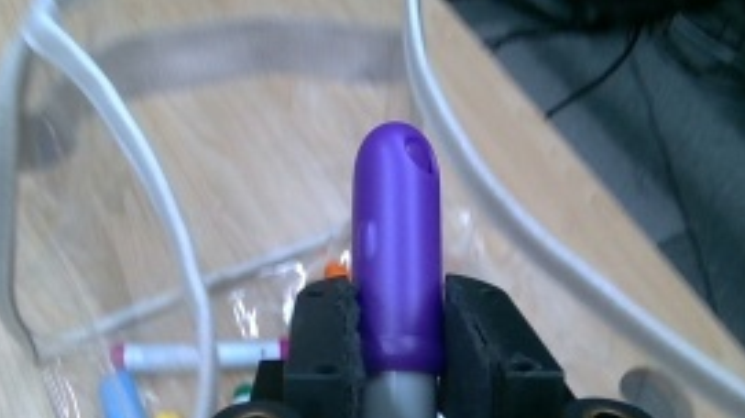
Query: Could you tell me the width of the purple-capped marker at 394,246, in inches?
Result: 0.6in
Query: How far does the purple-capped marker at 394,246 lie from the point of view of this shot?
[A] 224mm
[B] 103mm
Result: B
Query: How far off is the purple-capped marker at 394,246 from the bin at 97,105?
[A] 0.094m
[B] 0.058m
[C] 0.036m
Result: A
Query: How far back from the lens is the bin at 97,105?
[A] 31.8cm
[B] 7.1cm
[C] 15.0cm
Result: C
